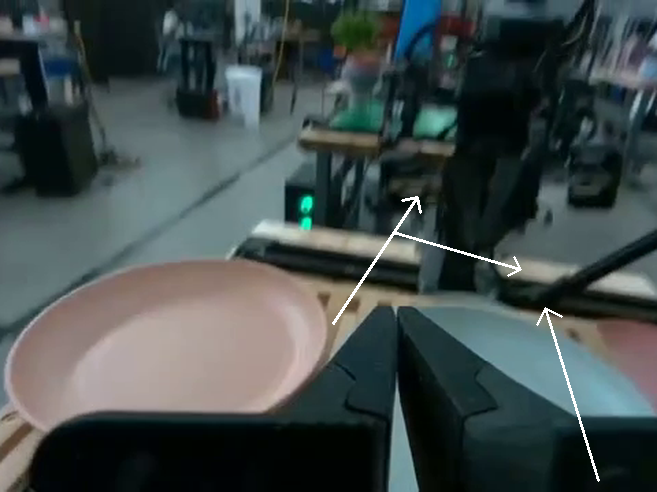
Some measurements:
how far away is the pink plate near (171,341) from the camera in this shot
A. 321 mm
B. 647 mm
A

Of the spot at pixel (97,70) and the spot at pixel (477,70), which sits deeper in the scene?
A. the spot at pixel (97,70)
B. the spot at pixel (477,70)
A

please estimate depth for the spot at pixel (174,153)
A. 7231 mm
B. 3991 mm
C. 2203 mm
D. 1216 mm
B

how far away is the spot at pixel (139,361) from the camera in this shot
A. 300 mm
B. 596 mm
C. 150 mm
A

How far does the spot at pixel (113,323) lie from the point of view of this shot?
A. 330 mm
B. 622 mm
A

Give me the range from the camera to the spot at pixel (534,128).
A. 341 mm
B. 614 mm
A

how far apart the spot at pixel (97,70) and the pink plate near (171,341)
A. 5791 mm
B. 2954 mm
A

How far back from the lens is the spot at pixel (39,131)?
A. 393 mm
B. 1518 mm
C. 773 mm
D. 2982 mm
D

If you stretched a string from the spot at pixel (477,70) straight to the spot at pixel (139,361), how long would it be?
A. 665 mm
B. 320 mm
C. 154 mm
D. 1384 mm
B

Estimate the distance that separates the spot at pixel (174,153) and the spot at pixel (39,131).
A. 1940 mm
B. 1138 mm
B

